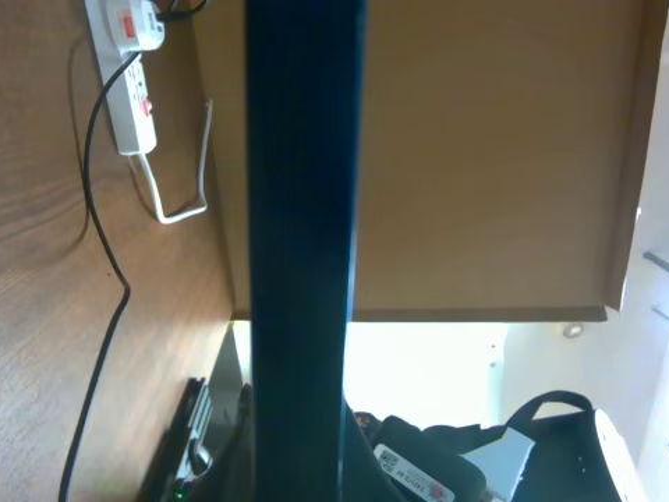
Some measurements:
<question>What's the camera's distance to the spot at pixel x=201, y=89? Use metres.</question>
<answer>0.804 m</answer>
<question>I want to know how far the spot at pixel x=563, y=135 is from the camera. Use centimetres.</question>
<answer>81.9 cm</answer>
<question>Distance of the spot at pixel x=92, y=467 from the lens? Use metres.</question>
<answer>0.373 m</answer>
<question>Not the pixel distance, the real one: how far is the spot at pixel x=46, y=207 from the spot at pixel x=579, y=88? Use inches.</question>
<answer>32.4 in</answer>
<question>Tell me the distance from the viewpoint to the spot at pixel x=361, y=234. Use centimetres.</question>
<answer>89.9 cm</answer>
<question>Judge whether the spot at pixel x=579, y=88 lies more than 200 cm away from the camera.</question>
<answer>nope</answer>
